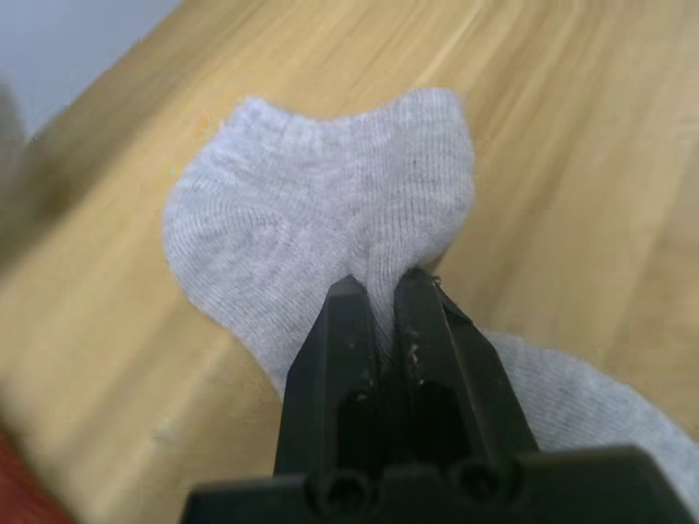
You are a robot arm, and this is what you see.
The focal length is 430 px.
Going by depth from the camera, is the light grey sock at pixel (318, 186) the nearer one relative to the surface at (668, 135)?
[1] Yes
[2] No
1
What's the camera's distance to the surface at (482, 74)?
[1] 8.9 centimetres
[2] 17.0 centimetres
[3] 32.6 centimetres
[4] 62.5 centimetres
2
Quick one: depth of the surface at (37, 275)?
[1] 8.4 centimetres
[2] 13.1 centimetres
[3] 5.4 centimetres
2
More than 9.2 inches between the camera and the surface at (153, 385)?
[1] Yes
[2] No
2
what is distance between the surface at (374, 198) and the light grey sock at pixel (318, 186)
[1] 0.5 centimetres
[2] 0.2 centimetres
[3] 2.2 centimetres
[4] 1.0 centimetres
3
